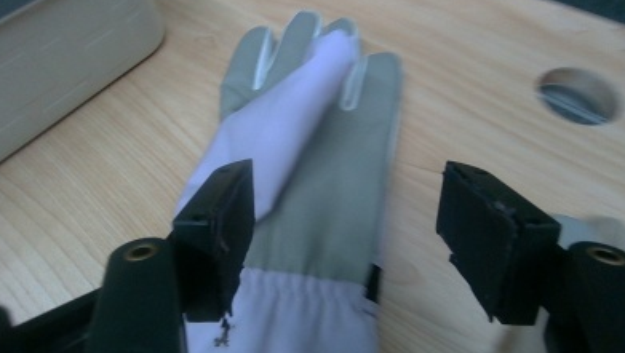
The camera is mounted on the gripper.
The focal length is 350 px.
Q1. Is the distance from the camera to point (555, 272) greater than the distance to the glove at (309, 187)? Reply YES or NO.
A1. NO.

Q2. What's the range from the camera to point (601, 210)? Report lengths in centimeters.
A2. From the viewpoint of this photo, point (601, 210) is 18.7 centimeters away.

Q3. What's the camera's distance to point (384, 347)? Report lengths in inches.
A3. Measured from the camera, point (384, 347) is 6.3 inches away.

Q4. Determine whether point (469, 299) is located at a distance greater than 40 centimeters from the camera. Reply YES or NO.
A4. NO.

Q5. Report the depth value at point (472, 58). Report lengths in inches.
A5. Seen from the camera, point (472, 58) lies at a depth of 9.6 inches.

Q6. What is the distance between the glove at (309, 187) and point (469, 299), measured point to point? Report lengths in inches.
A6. The distance of the glove at (309, 187) from point (469, 299) is about 3.7 inches.

